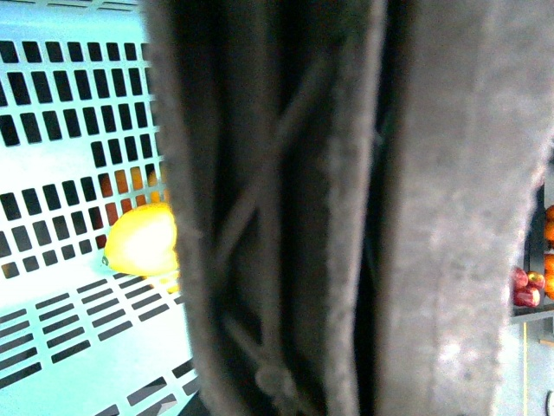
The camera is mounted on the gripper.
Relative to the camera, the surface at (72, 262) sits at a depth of 28.6 centimeters.
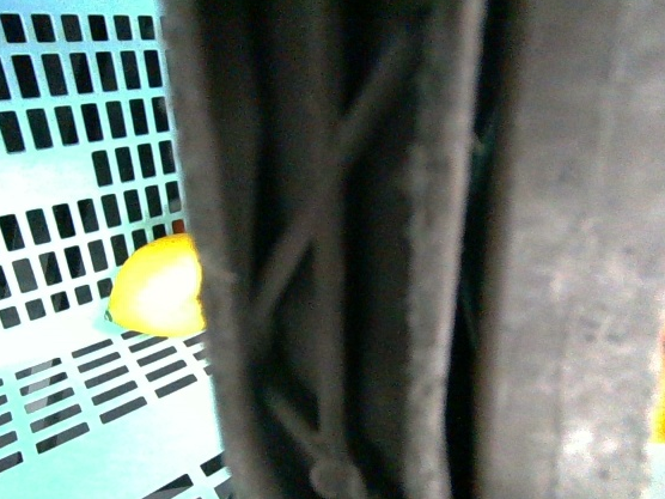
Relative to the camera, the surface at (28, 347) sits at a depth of 28.5 centimeters.
